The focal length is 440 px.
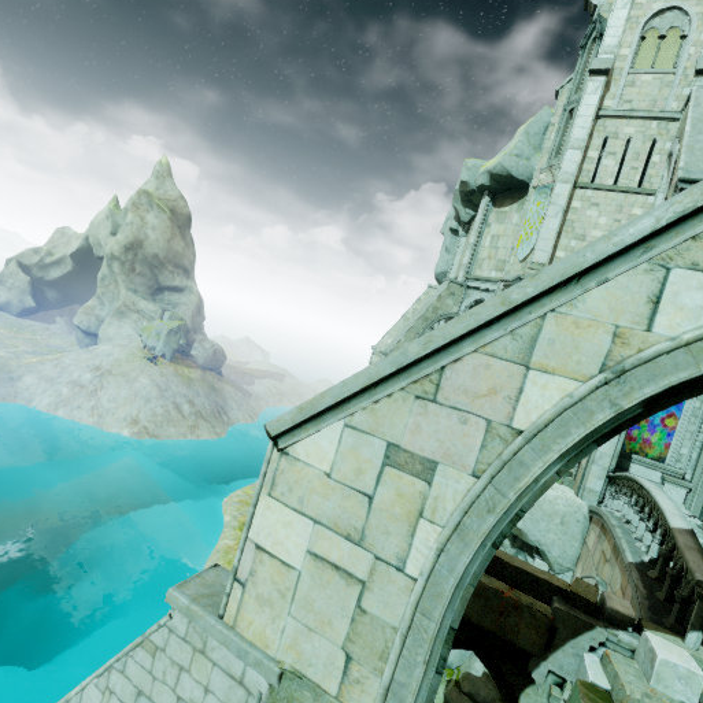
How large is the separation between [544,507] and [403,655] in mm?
13044

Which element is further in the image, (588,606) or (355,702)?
(588,606)

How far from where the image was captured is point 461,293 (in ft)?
99.2

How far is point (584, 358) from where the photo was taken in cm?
377

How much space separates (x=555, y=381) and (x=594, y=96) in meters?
23.8

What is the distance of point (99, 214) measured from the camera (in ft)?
208

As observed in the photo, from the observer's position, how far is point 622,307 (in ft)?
12.1

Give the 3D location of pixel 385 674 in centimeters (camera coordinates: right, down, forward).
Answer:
(30, 295, 411)

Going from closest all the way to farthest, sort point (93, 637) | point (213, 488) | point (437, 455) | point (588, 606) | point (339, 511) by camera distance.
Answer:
point (437, 455), point (339, 511), point (588, 606), point (93, 637), point (213, 488)

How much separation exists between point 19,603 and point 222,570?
26.7 m

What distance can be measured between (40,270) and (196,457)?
145ft

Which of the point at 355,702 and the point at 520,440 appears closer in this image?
the point at 520,440

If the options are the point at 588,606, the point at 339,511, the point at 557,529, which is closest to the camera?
the point at 339,511

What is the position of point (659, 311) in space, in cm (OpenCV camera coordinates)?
(239, -31, 360)

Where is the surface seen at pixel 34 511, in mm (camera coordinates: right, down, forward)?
(-24911, 12581, 32973)

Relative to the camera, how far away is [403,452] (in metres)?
4.27

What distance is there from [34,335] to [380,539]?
73.1 meters

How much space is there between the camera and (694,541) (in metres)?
8.17

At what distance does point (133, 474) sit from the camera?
4001cm

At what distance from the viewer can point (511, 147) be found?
2807 cm

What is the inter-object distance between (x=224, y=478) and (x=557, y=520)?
133 ft

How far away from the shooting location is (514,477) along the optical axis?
12.7ft
